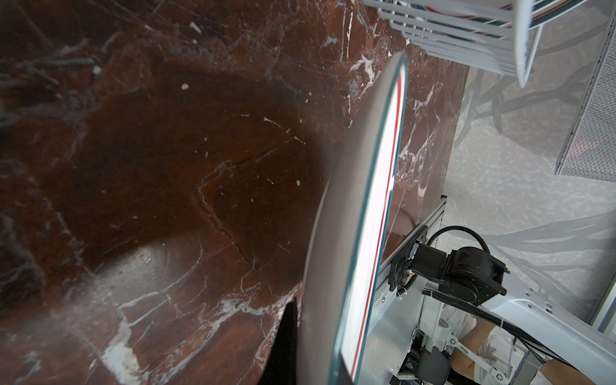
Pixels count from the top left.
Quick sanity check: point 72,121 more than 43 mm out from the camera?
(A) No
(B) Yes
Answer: B
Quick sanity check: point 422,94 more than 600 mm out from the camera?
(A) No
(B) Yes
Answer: A
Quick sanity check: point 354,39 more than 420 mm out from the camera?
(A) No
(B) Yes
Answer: A
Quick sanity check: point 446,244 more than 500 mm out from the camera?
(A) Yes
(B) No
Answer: A
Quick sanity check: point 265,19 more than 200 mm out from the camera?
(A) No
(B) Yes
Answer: A
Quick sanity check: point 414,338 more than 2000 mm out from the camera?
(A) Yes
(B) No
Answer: B
